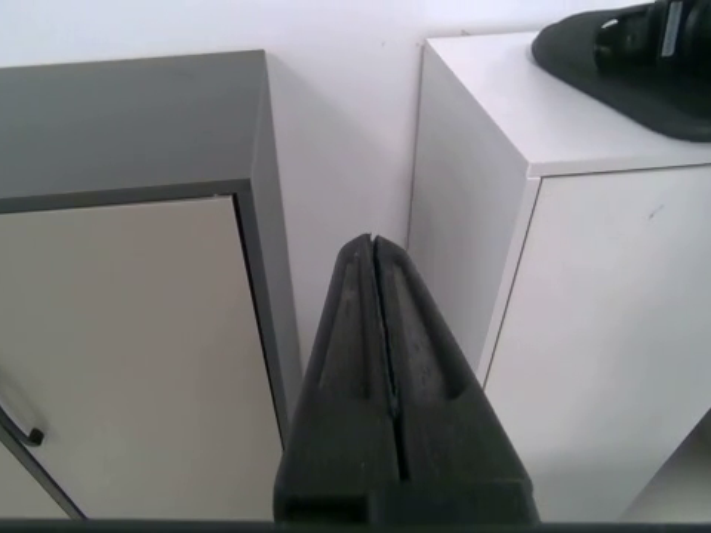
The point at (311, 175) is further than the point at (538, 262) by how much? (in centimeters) 24.4 cm
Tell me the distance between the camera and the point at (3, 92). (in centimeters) 42.3 cm
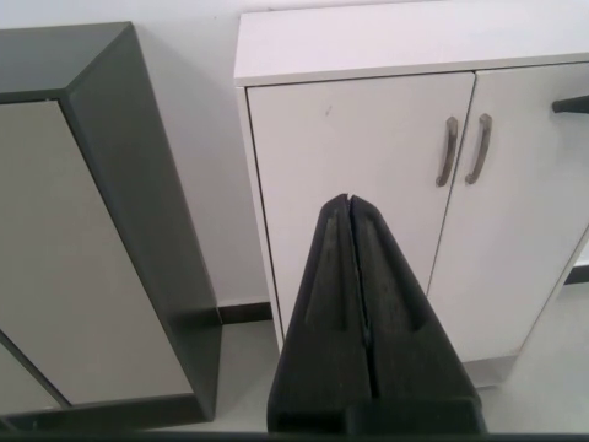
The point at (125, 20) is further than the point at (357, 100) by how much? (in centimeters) 19.5 cm
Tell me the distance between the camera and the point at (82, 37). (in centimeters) 57.9 cm
